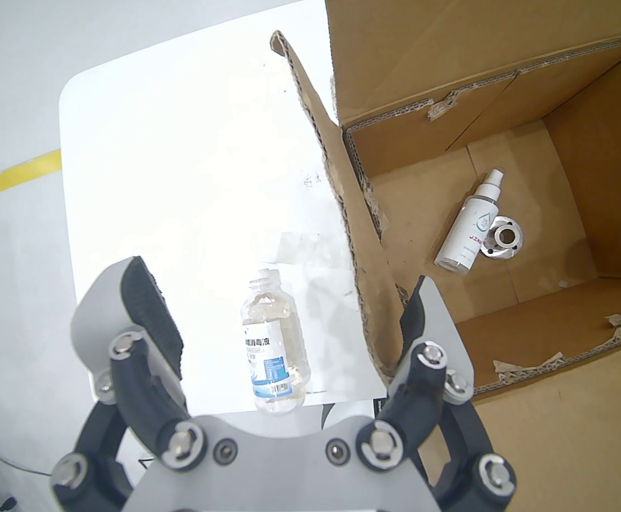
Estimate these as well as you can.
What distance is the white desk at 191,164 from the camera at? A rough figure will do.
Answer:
388 mm.
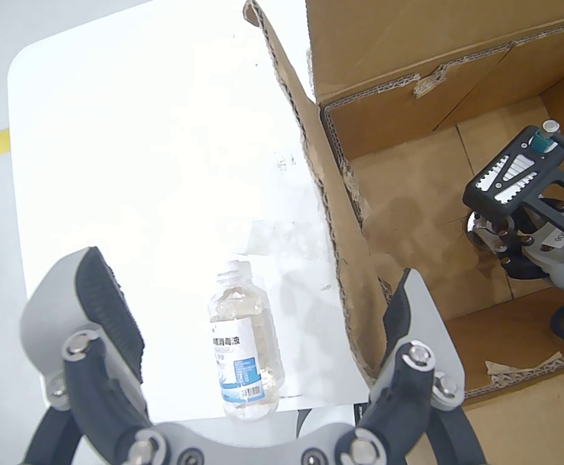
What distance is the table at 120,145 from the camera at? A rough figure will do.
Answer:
397 mm.
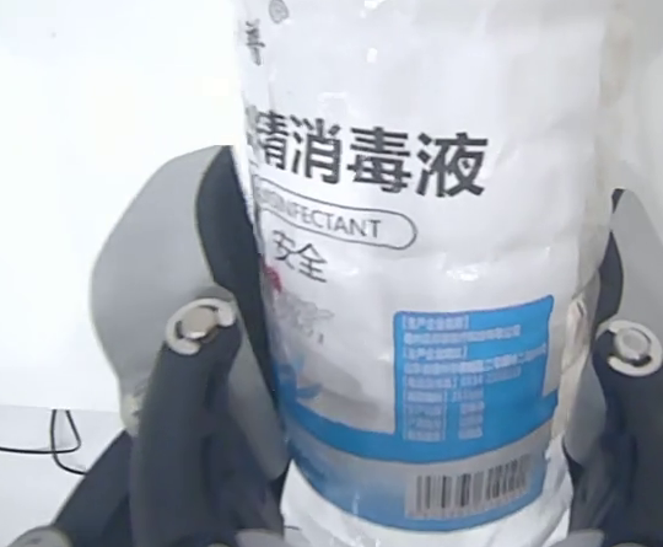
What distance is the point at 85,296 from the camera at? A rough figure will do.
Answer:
175 mm.
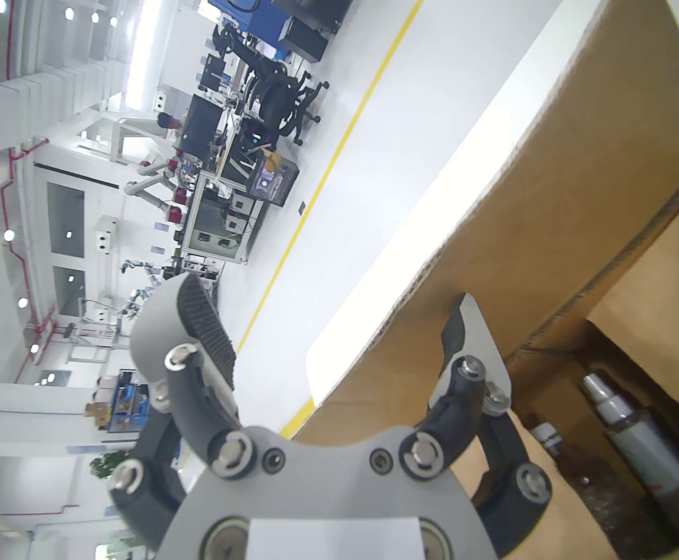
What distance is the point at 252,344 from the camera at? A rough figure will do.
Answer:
2895 mm.
